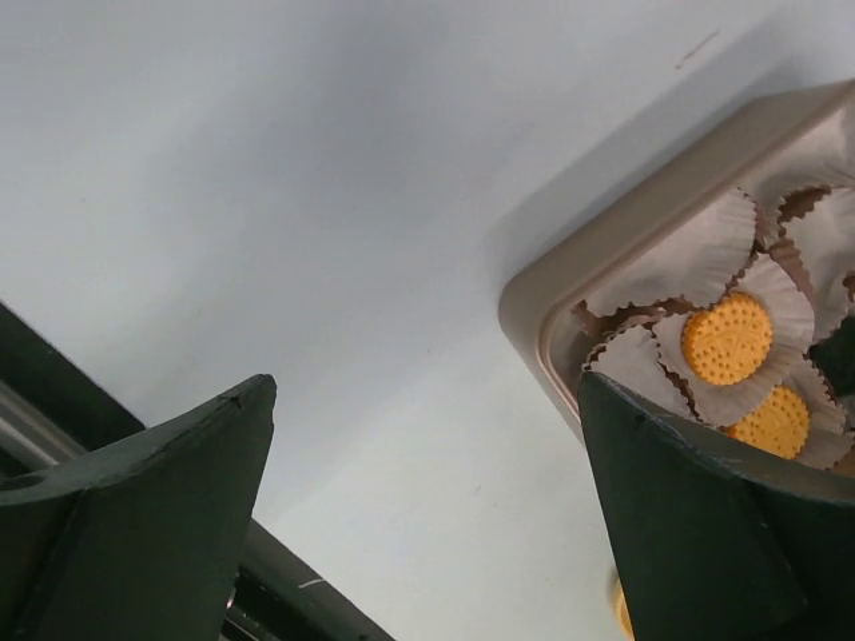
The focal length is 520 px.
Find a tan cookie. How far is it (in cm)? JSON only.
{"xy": [728, 337], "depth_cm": 27.0}
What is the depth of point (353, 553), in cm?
28.3
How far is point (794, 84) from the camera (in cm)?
25.5
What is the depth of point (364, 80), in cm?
22.1
